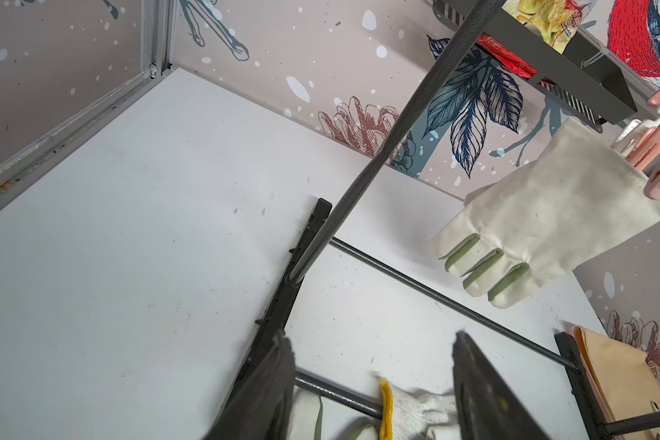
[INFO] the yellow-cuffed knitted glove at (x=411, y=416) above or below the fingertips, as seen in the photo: below
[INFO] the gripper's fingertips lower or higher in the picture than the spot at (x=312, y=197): lower
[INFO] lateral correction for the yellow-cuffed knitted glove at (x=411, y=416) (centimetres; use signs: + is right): +4.8
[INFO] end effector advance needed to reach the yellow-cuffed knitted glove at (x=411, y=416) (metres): 0.123
